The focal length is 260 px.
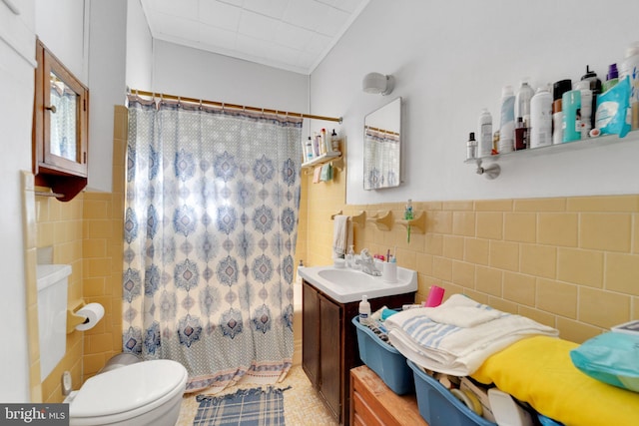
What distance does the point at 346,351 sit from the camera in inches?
53.9

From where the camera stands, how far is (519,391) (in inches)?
24.0

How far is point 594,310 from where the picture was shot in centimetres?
86

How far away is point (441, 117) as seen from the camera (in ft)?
4.59

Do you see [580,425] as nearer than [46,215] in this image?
Yes

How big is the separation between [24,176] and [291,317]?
5.99 ft

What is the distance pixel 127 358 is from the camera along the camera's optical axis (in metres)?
1.67

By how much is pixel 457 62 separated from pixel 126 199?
7.01 feet

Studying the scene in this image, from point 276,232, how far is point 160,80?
6.51 ft

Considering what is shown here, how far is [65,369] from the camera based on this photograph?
149cm

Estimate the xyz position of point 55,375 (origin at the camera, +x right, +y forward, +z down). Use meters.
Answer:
(-1.40, 1.38, 0.86)

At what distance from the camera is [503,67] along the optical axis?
112cm

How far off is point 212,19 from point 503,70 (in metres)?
2.36

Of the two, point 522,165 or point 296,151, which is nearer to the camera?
point 522,165

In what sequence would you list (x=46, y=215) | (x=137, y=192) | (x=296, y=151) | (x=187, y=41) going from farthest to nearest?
(x=187, y=41) > (x=296, y=151) > (x=137, y=192) > (x=46, y=215)

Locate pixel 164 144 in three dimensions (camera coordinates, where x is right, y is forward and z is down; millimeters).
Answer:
(-1079, 1811, -479)

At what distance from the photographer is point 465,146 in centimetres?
127

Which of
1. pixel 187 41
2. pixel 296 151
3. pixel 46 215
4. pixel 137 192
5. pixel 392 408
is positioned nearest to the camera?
pixel 392 408

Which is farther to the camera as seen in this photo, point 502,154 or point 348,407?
point 348,407

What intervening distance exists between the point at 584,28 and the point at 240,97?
2720mm

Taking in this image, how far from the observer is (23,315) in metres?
0.64

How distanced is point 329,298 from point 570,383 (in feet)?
3.47

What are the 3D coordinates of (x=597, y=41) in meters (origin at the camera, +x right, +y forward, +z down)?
(0.91, 0.86, -0.56)
